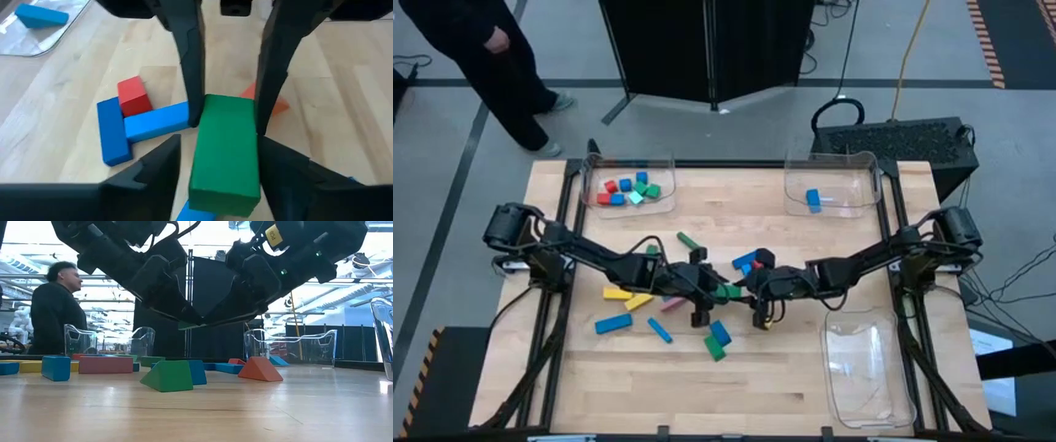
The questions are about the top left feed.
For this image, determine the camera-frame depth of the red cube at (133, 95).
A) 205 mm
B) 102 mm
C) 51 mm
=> A) 205 mm
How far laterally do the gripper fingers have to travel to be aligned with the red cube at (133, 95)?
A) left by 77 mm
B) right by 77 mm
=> A) left by 77 mm
